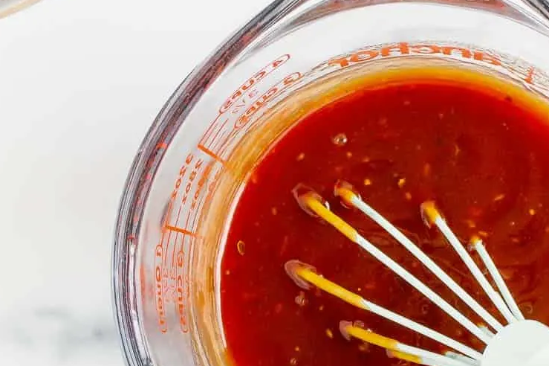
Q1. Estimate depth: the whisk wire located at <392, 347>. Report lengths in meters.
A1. It's 0.498 m away.

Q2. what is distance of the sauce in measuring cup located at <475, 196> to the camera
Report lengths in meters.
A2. Roughly 0.511 m.

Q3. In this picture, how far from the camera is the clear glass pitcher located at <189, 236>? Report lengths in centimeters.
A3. It's 53.2 cm away.

